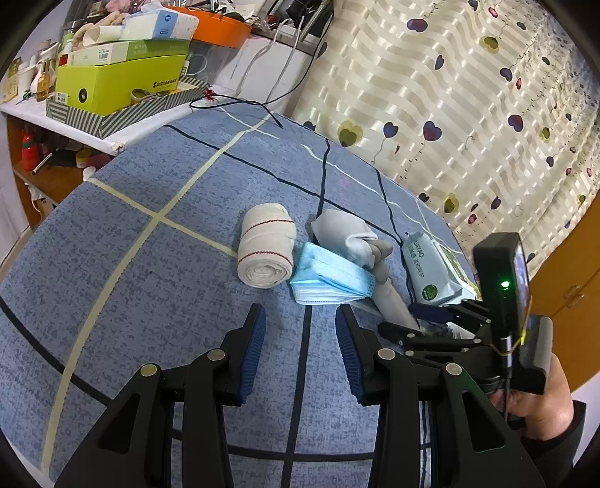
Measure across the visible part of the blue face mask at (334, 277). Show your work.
Real span ≈ 4.7 cm
Edge pixels: (324, 304), (342, 257)
Span in the image = √((342 - 324)² + (304 - 257)²) = 50 px
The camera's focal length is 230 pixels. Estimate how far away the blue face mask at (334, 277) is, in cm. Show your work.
Distance = focal length × real span / span in the image = 230 × 4.7 / 50 = 21.6 cm
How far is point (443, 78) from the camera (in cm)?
41.9
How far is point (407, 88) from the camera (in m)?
0.45
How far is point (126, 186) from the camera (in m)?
0.18
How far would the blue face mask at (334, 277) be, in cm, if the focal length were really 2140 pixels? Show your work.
Distance = focal length × real span / span in the image = 2140 × 4.7 / 50 = 201.2 cm
